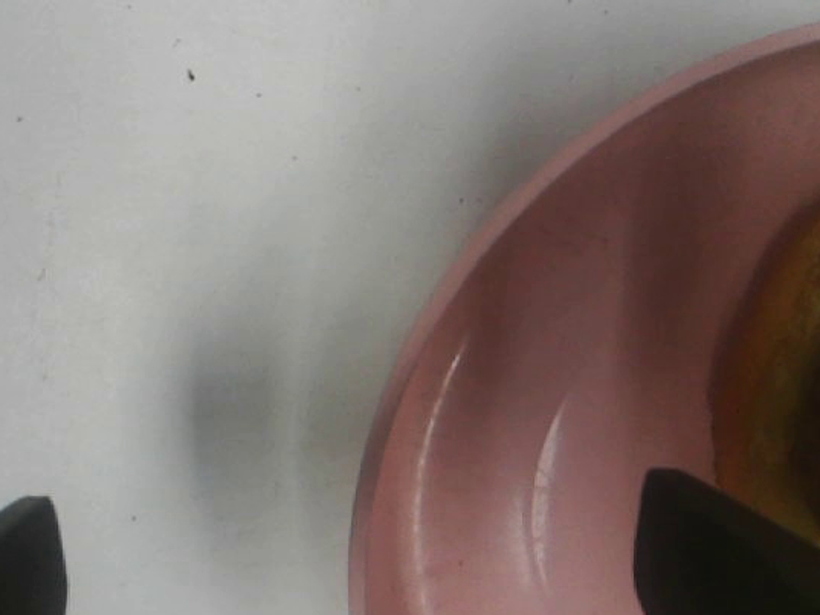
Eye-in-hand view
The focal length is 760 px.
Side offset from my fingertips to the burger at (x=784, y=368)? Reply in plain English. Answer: My estimate is 4.0 inches right.
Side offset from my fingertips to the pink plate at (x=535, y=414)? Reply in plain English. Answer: My estimate is 1.8 inches right.
